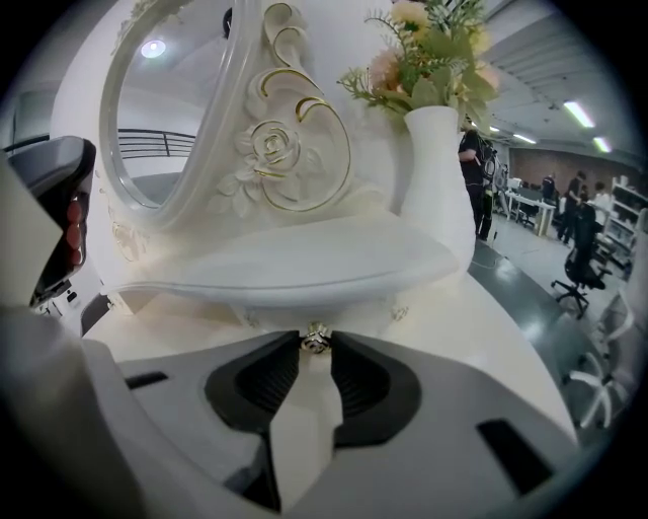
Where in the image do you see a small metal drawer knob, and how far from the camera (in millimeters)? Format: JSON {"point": [316, 341], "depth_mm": 103}
